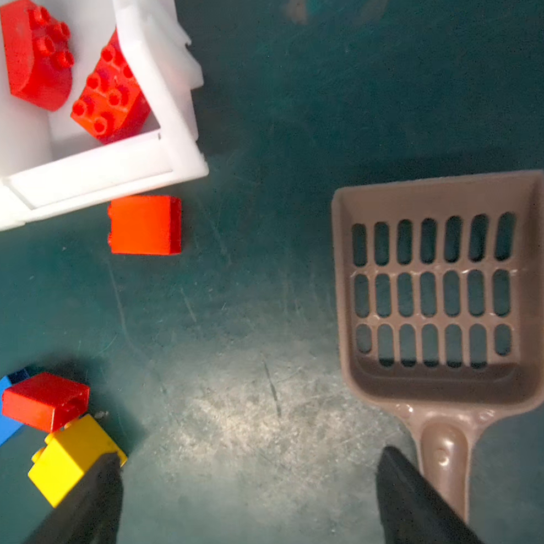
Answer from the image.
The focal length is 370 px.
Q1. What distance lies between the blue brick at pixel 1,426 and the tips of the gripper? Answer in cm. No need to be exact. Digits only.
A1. 23

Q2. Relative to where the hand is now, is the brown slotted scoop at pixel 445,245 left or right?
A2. right

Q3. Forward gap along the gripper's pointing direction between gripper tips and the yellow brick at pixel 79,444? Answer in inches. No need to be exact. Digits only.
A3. 4

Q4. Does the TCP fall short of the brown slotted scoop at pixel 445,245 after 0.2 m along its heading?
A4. No.

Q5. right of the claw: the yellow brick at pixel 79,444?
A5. No.

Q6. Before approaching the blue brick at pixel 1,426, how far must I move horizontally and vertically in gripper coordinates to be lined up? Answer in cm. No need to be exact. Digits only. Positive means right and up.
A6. -16, -12

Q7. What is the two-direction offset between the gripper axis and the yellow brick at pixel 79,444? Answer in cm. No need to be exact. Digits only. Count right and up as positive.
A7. -10, -11

